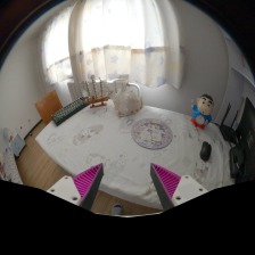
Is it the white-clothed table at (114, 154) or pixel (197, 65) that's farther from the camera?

pixel (197, 65)

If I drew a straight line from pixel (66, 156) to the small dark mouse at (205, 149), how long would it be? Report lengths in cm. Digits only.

70.9

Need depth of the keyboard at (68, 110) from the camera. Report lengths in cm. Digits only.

63.7

